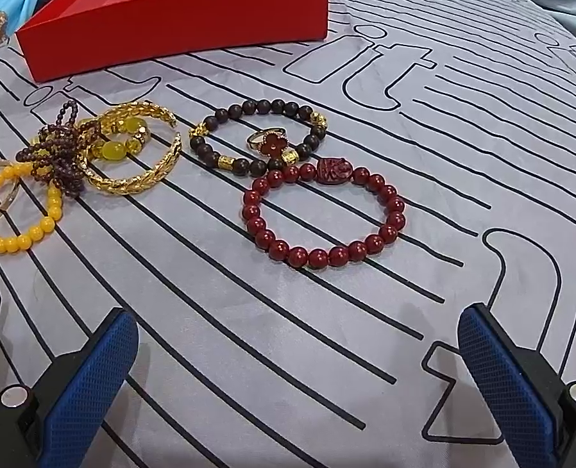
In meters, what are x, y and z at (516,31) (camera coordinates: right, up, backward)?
(0.211, 0.183, -0.287)

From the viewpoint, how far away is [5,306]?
0.142 meters

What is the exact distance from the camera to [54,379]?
0.076 metres

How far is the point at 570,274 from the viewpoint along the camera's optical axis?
0.452 feet

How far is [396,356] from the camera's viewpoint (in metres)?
0.126

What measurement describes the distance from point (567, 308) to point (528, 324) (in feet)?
0.070

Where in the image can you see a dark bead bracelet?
(233, 120)

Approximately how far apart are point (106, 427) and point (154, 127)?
0.529ft

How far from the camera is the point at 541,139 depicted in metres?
0.192

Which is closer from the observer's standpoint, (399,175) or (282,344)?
(282,344)

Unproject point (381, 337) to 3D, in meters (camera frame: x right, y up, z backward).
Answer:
(0.032, -0.036, -0.131)

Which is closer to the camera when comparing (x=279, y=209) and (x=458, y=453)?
(x=458, y=453)

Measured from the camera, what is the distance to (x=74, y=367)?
8.1cm

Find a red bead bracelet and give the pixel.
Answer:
(329,255)

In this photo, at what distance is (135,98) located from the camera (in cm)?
23.3

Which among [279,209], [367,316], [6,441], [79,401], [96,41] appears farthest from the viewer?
[96,41]

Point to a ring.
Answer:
(269,143)

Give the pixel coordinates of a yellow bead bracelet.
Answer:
[5, 242]

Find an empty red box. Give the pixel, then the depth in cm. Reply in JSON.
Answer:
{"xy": [181, 11], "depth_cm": 23.6}

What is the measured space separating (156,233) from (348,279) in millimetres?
83

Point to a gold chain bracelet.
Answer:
(140, 181)

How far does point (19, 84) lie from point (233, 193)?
0.819 ft

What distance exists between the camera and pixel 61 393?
7.2 cm
